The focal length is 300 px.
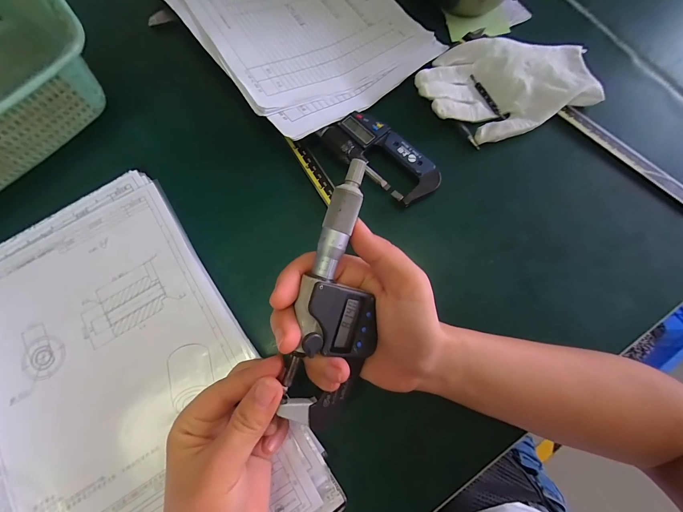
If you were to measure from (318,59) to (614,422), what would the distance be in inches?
15.44

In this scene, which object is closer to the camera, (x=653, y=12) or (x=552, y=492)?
(x=552, y=492)

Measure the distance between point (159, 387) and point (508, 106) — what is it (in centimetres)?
40.5

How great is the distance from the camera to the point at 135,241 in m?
0.265

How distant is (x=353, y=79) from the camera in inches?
12.35

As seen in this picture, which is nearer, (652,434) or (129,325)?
(652,434)

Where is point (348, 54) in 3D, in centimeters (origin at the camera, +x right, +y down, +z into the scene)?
(0.7, -21.5, 32.2)

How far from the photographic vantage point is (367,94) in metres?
0.310

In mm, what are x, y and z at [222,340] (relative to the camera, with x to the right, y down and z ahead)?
(-96, 68, 243)

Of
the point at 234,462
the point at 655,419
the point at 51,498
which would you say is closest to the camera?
the point at 234,462

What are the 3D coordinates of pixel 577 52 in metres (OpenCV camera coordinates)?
(0.243, -0.209, 0.310)

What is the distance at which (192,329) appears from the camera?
0.244 metres

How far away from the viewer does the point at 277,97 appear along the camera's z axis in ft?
0.944

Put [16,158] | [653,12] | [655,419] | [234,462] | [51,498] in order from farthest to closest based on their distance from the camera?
[653,12] → [16,158] → [51,498] → [655,419] → [234,462]

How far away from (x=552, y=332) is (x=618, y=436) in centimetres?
7.7

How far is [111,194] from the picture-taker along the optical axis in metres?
0.274

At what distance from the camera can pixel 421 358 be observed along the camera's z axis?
178mm

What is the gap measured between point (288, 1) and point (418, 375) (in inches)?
16.04

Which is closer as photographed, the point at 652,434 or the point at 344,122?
the point at 652,434

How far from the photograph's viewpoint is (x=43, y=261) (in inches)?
10.17

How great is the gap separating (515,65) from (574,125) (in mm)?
83

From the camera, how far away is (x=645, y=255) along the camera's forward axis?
0.887ft

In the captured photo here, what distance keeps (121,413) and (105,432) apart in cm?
1.7
